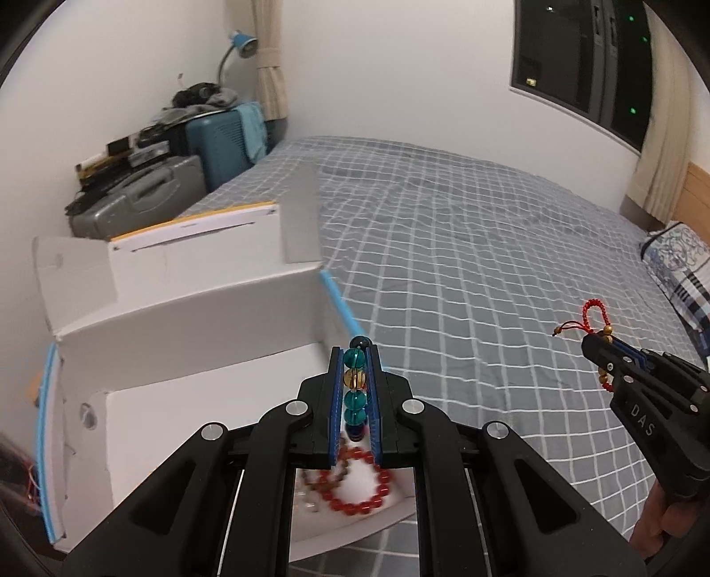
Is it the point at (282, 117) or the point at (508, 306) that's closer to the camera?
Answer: The point at (508, 306)
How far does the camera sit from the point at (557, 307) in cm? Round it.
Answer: 43 centimetres
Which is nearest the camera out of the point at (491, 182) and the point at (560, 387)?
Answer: The point at (560, 387)
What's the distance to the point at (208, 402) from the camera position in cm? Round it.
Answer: 27 centimetres
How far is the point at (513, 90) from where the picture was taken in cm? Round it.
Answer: 74 centimetres
